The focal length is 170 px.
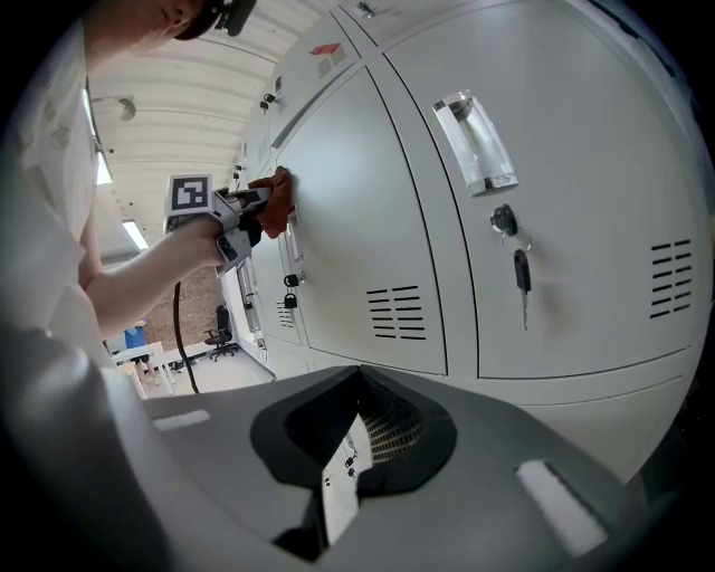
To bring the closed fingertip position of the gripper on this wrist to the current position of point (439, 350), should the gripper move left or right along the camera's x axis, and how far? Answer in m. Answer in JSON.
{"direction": "right", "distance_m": 0.089}

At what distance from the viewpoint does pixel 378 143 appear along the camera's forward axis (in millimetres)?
159

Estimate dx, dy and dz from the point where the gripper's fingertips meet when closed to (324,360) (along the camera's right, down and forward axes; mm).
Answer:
(-58, 90, 191)

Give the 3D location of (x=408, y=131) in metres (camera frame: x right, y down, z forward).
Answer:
(0.051, -0.158, 0.135)

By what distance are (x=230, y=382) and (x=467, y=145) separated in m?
3.946

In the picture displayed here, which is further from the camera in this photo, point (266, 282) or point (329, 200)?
point (266, 282)

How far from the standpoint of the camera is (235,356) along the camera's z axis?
3209mm

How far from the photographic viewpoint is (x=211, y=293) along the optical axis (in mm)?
3541

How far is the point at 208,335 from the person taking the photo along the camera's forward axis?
3.338 metres

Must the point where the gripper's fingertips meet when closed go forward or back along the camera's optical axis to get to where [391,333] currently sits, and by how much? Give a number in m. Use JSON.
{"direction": "forward", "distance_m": 0.086}

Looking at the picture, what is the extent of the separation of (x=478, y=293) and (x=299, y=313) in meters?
0.300

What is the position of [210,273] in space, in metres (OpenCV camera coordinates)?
(-3.852, -0.291, 3.535)

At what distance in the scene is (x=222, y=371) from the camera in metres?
2.701

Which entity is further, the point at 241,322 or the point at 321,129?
the point at 241,322

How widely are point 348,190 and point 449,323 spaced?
0.193 metres

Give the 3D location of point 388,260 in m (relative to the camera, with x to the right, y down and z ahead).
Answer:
(0.031, -0.026, 0.180)

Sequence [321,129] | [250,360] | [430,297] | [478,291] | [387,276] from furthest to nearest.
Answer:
[250,360]
[321,129]
[387,276]
[430,297]
[478,291]

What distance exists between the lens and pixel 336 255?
0.229 metres

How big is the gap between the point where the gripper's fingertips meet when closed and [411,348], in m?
0.099

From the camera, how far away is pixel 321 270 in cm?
25.6

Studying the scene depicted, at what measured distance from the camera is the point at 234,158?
62.65 inches

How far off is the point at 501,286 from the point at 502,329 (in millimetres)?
37

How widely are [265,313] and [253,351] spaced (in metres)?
3.395

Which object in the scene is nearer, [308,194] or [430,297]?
[430,297]

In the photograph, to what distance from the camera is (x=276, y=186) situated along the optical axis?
10.65 inches

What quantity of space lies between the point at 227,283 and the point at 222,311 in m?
0.684

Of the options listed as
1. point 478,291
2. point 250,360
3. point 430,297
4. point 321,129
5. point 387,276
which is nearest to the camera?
point 478,291
